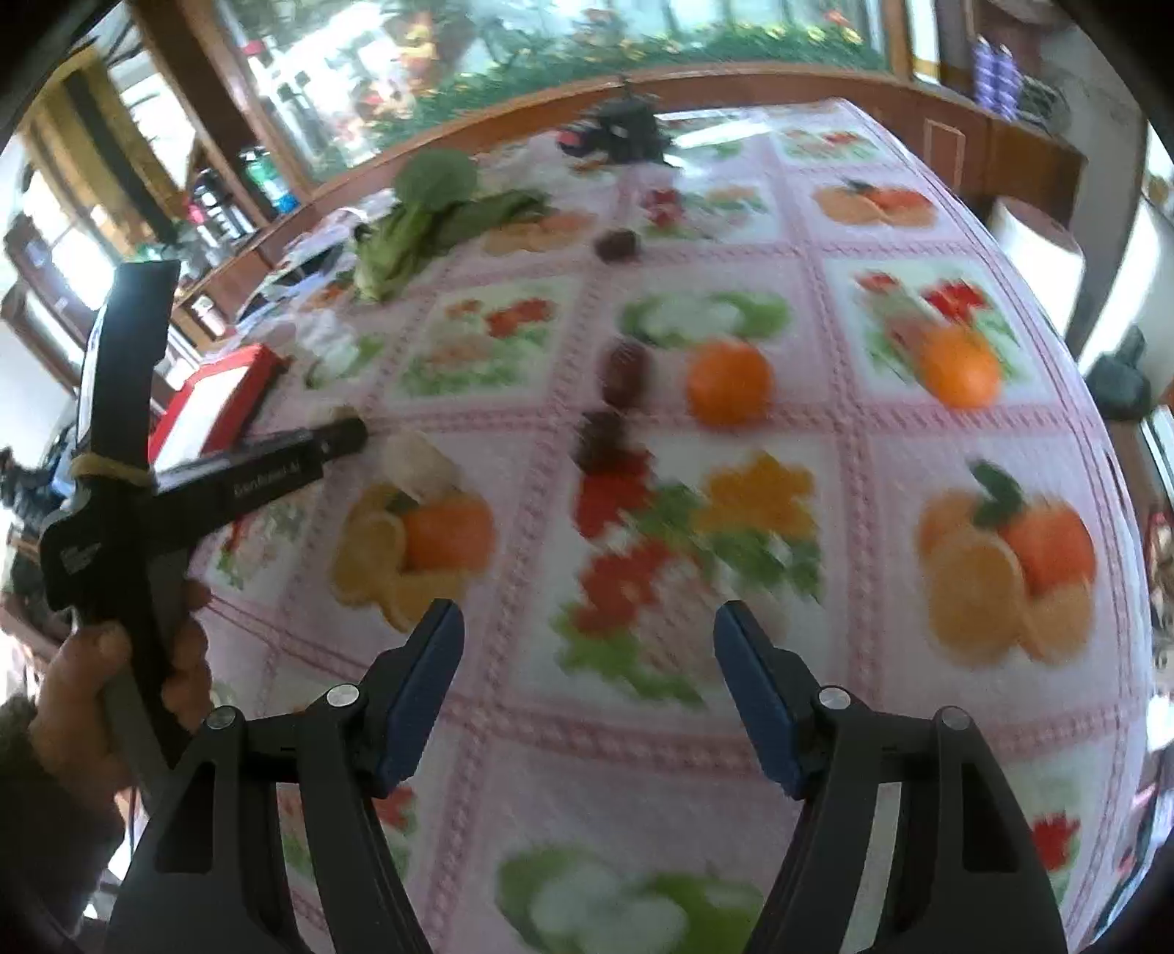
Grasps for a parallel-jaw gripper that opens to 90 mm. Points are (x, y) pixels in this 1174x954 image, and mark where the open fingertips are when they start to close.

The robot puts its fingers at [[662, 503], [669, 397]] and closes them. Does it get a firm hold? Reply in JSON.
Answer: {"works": false, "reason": "slips"}

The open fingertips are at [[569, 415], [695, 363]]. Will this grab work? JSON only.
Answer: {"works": false, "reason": "slips"}

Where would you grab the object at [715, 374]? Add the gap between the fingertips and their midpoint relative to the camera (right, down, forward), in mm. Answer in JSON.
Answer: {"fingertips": [[648, 434], [798, 366]], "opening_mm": 68, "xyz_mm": [55, -35, 164]}

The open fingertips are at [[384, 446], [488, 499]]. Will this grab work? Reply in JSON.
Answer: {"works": true}

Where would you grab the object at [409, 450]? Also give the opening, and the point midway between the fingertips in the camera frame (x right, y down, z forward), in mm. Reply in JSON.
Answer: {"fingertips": [[391, 511], [459, 437]], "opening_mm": 45, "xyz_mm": [-70, -7, 190]}

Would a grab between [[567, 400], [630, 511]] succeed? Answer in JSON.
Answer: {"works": true}

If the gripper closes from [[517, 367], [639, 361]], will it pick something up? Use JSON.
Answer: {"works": false, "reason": "misses"}

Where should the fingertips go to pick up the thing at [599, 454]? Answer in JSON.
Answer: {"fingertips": [[547, 456], [660, 436]]}

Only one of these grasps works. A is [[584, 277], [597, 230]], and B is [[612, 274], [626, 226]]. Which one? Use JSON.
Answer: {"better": "B", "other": "slips"}

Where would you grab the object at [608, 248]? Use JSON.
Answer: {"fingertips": [[608, 275], [623, 226]]}

